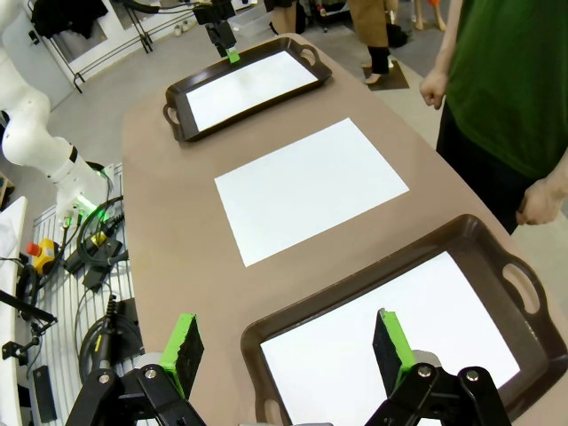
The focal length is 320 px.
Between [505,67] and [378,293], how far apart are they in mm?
434

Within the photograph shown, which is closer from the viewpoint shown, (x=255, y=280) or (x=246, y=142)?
(x=255, y=280)

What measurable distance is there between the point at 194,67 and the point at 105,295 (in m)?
2.867

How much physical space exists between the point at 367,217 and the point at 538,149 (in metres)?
0.361

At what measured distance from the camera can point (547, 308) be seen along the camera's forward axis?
12.42 inches

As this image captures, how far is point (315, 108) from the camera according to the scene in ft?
2.141

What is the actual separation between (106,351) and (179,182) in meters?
0.395

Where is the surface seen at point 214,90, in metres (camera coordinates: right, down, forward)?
(-0.185, -0.347, 0.770)

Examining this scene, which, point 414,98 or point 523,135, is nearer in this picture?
point 523,135

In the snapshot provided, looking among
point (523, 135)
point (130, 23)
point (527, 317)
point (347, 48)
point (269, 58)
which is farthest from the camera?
point (130, 23)

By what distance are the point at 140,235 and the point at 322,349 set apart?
0.400 m

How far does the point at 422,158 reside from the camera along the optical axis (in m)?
0.524

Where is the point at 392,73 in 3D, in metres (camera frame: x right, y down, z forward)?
(0.777, -1.087, 2.032)

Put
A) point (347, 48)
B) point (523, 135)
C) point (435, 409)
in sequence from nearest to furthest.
point (435, 409) < point (523, 135) < point (347, 48)

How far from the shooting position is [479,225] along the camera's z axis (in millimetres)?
406

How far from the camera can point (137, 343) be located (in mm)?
593

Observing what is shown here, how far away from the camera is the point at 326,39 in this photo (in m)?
2.574

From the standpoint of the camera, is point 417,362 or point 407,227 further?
point 407,227

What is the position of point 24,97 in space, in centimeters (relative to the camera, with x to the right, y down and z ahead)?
(-64.8, -31.5, 55.1)

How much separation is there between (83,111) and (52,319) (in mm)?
3522

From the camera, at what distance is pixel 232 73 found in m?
0.803

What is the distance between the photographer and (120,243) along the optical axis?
28.31 inches

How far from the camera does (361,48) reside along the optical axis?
2370 millimetres
